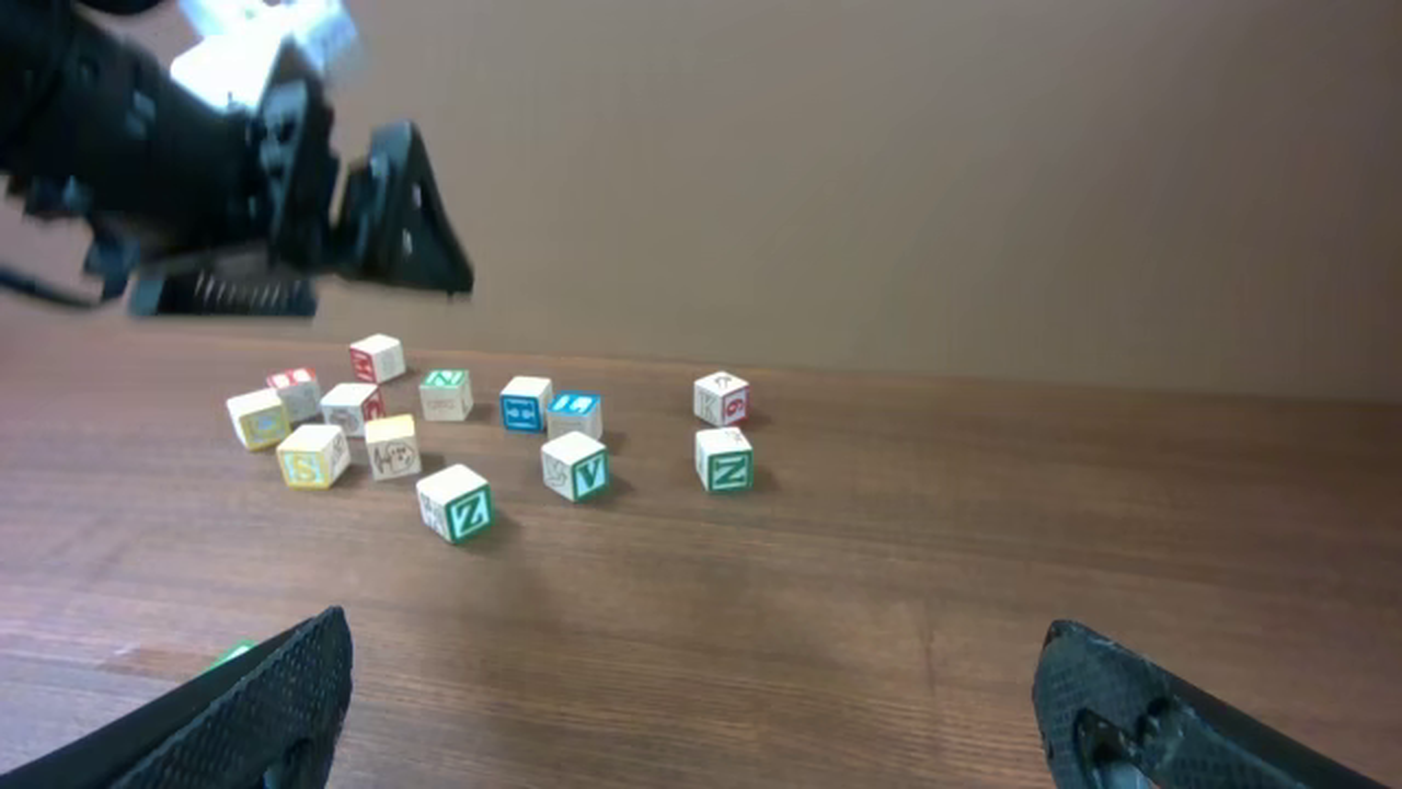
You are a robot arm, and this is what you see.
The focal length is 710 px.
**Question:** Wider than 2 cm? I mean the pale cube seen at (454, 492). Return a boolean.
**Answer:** true

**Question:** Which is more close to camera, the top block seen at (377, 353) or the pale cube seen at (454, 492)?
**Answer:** pale cube

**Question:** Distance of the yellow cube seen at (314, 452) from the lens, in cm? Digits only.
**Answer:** 45.0

